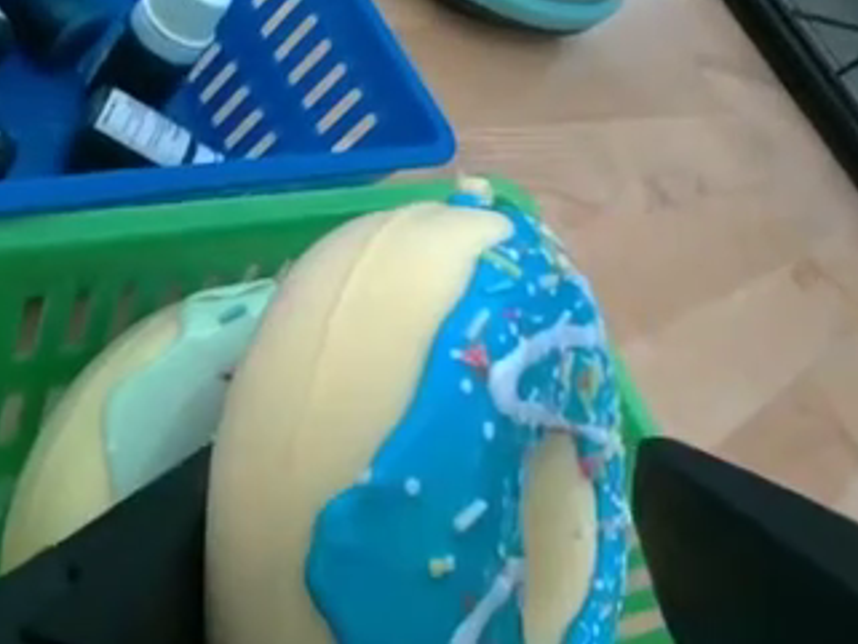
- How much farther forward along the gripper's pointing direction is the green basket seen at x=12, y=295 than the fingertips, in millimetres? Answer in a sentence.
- Projected onto the approach axis, the distance from the fingertips to the green basket seen at x=12, y=295 comes to 12 millimetres.
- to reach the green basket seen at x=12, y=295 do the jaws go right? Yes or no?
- No
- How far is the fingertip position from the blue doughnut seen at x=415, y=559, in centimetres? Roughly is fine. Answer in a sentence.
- The gap between the jaw tips and the blue doughnut seen at x=415, y=559 is about 4 centimetres.
